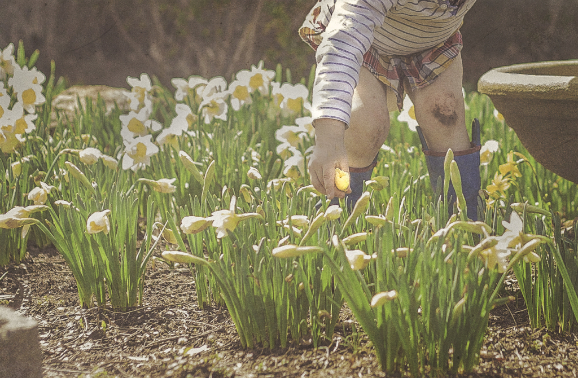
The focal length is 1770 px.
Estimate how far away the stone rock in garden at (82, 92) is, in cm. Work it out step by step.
Edge pixels: (52, 105), (129, 91)
True size ≈ 25.9 cm
Size in the image = √((129 − 52)² + (105 − 91)²) = 78 px
Depth = focal length × true size ÷ size in the image = 1770 × 25.9 ÷ 78 = 587.7 cm
